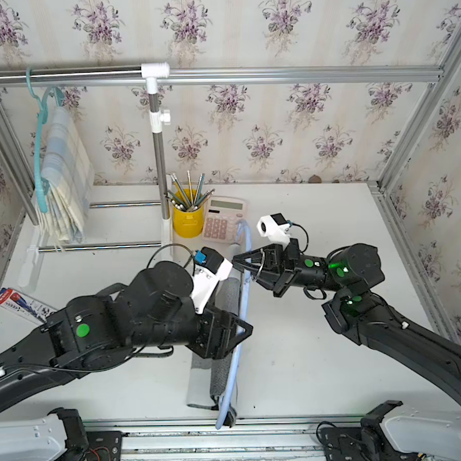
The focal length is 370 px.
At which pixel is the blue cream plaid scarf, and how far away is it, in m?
(68, 180), 0.849 m
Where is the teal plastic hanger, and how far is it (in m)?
(44, 185), 0.775 m
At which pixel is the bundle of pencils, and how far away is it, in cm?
(188, 197), 106.9 cm
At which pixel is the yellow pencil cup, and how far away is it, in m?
(185, 224), 1.035 m
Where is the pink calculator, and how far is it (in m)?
(221, 214), 1.121 m
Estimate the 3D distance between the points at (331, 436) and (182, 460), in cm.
30.3
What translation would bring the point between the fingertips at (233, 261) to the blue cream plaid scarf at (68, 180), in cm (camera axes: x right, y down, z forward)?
-35.5, -16.2, 21.0
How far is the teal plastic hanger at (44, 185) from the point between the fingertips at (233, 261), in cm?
42.8
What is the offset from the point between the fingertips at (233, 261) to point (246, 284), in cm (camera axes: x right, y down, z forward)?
1.8, 3.4, -2.3
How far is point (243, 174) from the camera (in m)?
1.251
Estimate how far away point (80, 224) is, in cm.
88.2
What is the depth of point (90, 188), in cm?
102.5
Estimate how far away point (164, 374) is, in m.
0.843
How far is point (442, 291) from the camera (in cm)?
103.7
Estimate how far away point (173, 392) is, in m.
0.806
